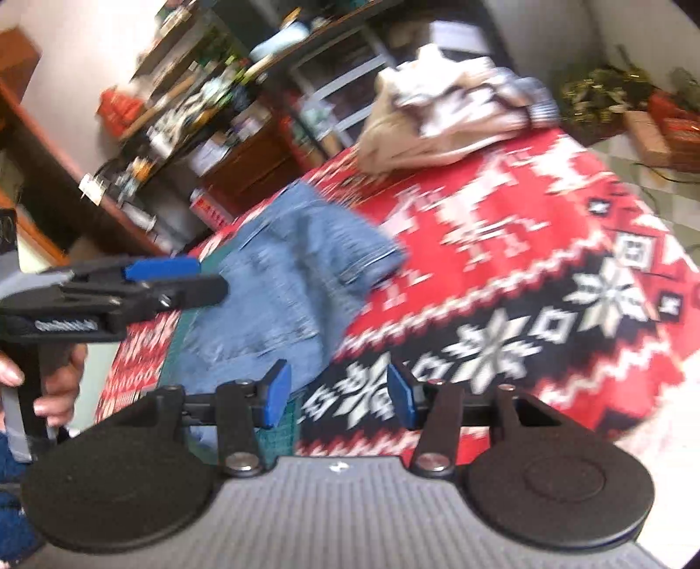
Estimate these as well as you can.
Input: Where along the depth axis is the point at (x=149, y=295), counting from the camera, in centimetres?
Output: 14.6 centimetres
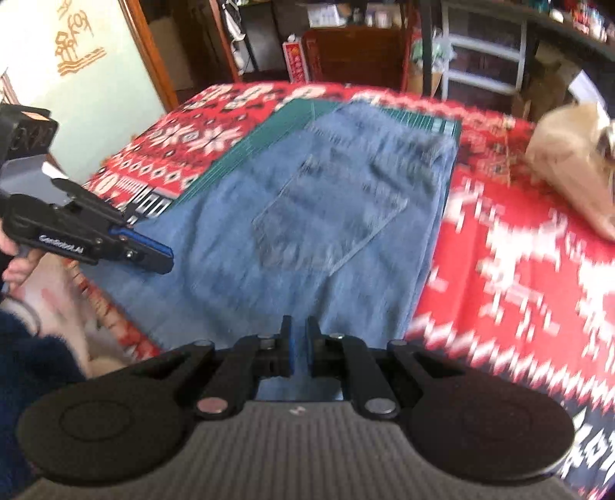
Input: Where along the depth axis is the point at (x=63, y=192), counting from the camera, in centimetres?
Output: 19.4 centimetres
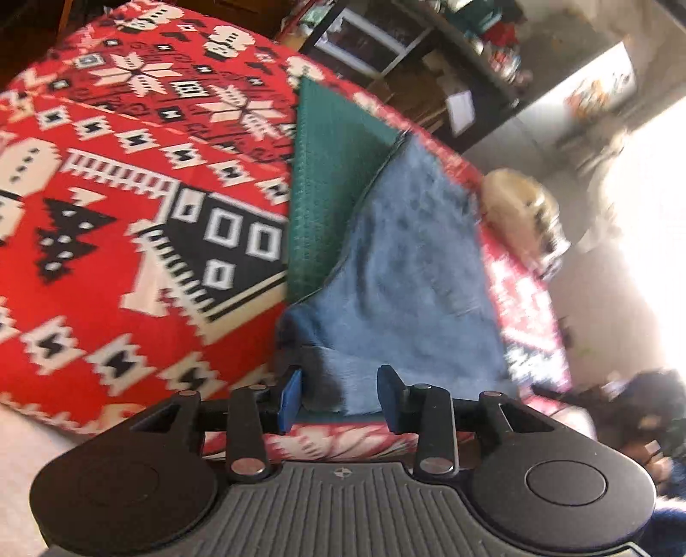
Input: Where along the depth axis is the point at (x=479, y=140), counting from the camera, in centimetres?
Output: 141.4 centimetres
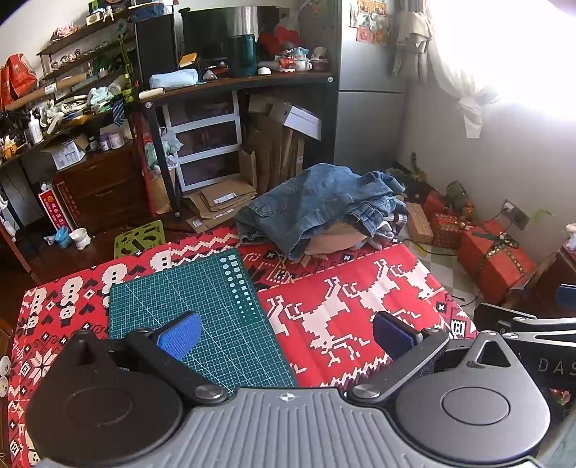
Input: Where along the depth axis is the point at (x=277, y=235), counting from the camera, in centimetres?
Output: 61.2 centimetres
